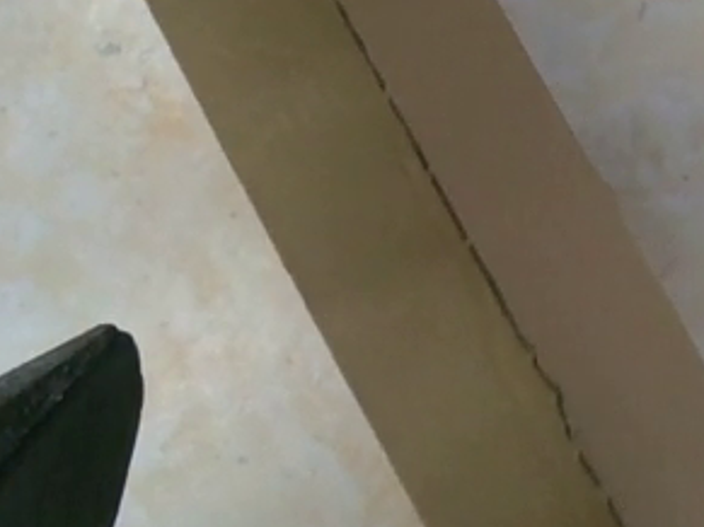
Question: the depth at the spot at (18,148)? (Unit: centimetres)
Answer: Its depth is about 41.4 cm.

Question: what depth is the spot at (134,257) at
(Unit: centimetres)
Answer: About 40.4 cm.

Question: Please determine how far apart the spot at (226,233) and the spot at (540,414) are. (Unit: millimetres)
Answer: Looks like 251 mm.

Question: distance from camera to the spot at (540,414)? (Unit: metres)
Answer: Maybe 0.165 m.

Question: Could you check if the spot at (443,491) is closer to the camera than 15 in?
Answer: Yes.

